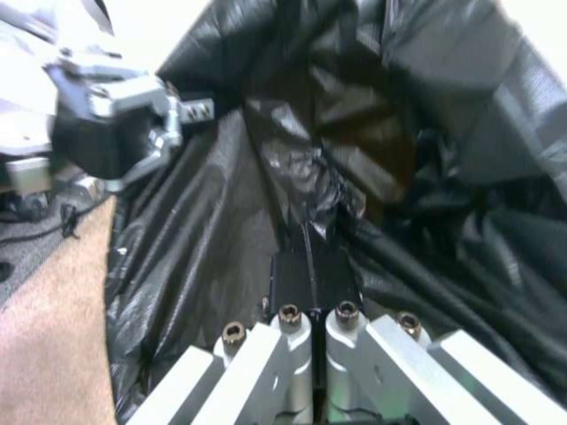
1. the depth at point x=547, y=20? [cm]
Approximately 35.8 cm.
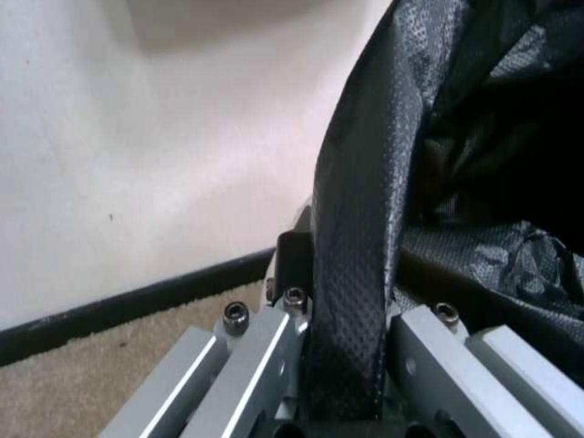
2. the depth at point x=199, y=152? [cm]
Approximately 39.5 cm.
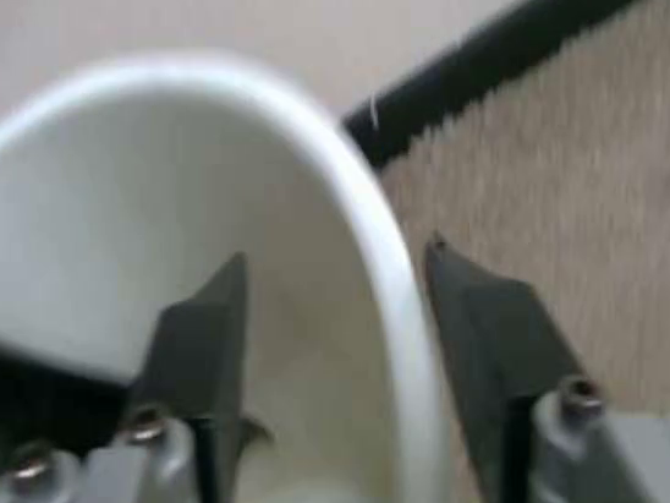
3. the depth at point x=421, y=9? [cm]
Approximately 49.2 cm.
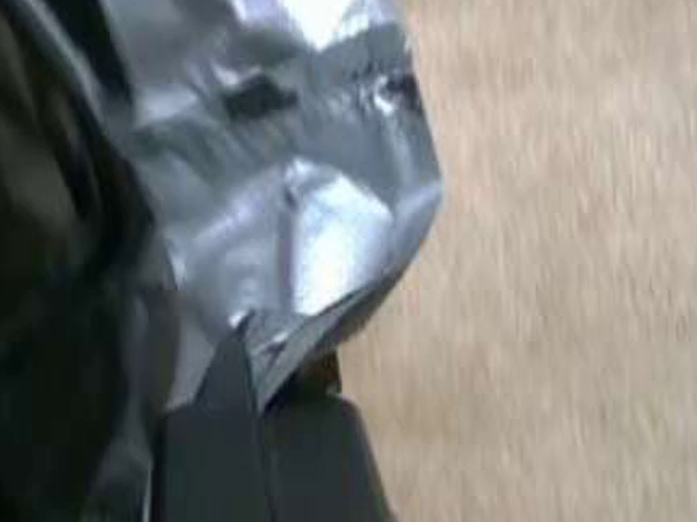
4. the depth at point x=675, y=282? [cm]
Approximately 49.3 cm.
